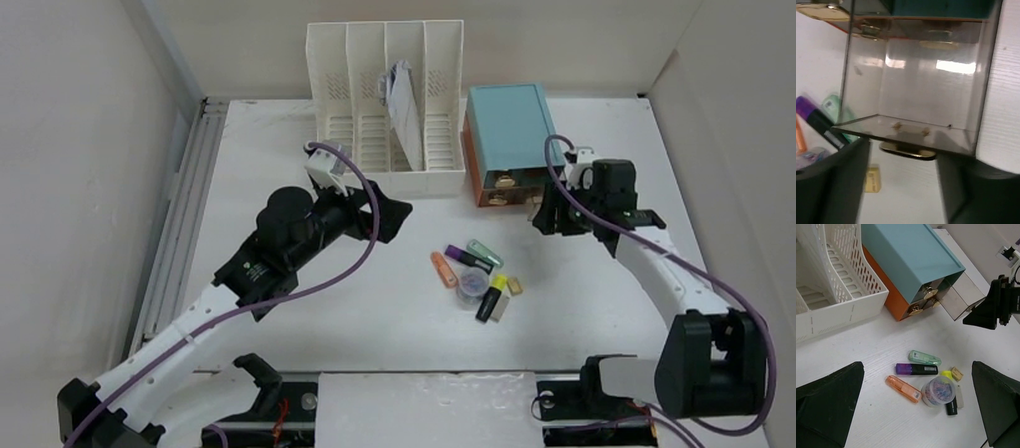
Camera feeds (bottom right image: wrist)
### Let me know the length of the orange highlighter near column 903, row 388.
~0.087 m

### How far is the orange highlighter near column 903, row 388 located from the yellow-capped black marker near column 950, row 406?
~0.120 m

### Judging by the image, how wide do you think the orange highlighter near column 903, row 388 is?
~0.026 m

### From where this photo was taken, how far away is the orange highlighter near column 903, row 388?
~0.410 m

